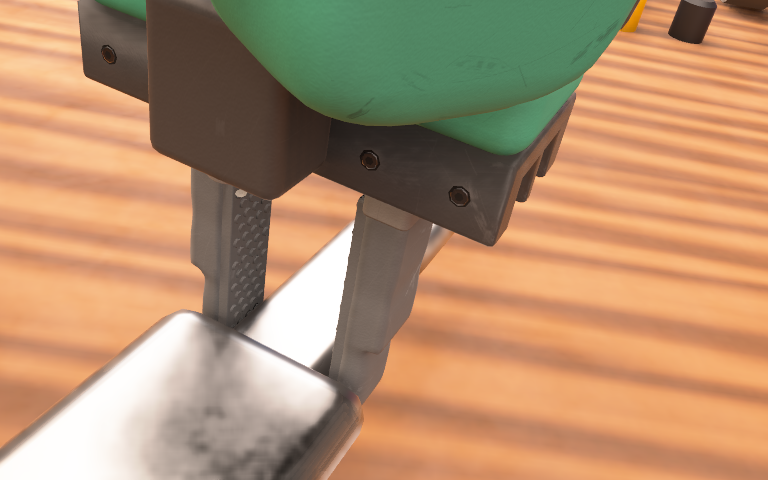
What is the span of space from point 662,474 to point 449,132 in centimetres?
24.9

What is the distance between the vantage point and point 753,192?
0.56 m

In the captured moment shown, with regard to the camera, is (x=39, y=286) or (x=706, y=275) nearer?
(x=39, y=286)

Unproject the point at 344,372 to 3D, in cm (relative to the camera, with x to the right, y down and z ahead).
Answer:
(-1.1, 3.8, 20.9)

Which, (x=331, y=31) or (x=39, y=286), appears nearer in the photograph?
(x=331, y=31)

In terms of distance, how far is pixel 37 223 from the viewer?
39.6 cm

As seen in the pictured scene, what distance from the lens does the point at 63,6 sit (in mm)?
637

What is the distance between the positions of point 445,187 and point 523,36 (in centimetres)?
5.4

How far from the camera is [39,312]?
34.4 centimetres

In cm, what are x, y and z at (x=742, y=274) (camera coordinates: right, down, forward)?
(22.9, 2.2, 46.9)

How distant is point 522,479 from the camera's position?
31.2cm

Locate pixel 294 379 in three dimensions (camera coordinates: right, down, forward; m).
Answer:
(-0.025, 0.038, 0.201)

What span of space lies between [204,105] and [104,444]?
0.09m

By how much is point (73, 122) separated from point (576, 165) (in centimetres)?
35.8

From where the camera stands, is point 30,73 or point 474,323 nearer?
point 474,323

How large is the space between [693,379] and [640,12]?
22.44 inches

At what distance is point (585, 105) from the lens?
2.124 ft

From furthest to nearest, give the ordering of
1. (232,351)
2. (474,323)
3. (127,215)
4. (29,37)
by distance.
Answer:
1. (29,37)
2. (127,215)
3. (474,323)
4. (232,351)

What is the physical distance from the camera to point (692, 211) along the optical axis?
52.4 centimetres

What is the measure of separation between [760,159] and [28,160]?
558 mm

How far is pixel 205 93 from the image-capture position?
0.449 ft

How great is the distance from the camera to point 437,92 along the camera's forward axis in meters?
0.10

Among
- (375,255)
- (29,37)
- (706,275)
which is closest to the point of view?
(375,255)
